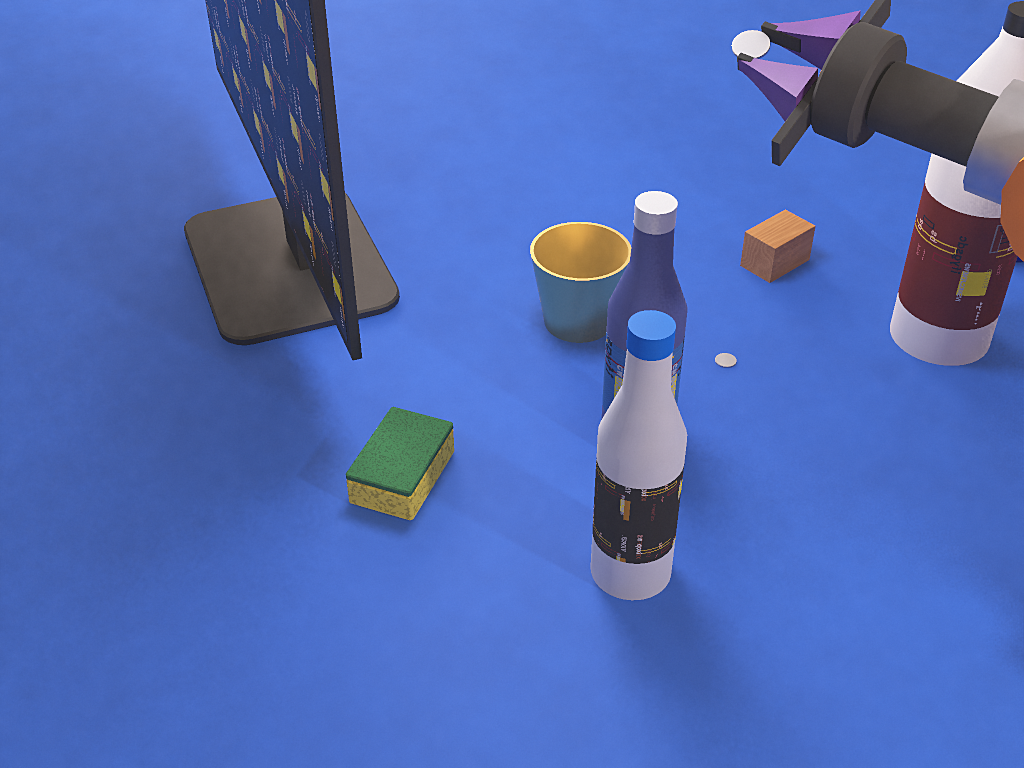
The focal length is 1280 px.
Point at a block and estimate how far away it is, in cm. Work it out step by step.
Location: (777, 245)
Opposite edges: (741, 266), (814, 225)
Size in pixels = sqrt((814 - 741)^2 + (266 - 225)^2) = 84 px
Physical size ≈ 7.8 cm
Depth = focal length * physical size / size in pixels = 1280 * 7.8 / 84 = 118.9 cm
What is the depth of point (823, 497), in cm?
100.7
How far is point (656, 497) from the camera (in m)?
0.86
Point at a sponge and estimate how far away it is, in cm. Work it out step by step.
Location: (400, 463)
Opposite edges: (371, 508), (427, 416)
Size in pixels = sqrt((427 - 371)^2 + (508 - 416)^2) = 108 px
Physical size ≈ 8.9 cm
Depth = focal length * physical size / size in pixels = 1280 * 8.9 / 108 = 105.5 cm
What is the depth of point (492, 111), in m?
1.47
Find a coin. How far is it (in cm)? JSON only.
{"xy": [725, 360], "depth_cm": 113.1}
